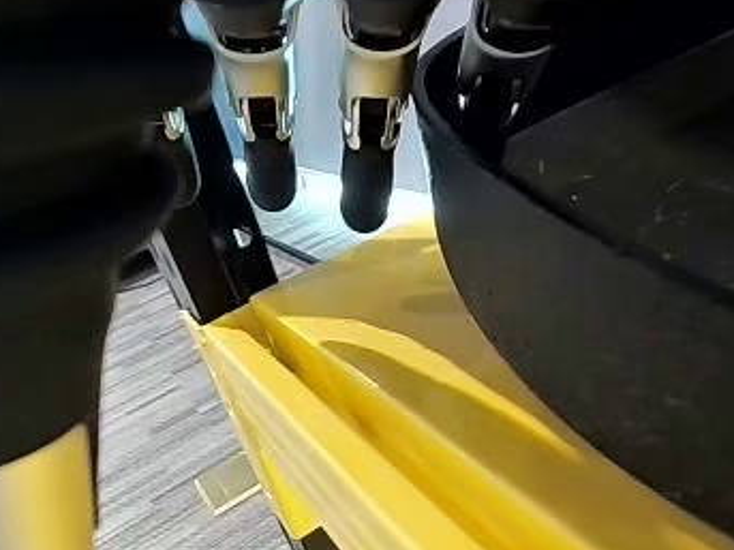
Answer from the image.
Check whether the point at (56, 518) lies at a greater depth than the point at (593, 281).
no
Please tell me the depth of the point at (587, 223) as seen from the camera. [centimetres]
12.9
Is the point at (499, 300) more remote from the camera than the point at (722, 161)?
no
Say the depth of the point at (561, 450). [centimetres]
17.3
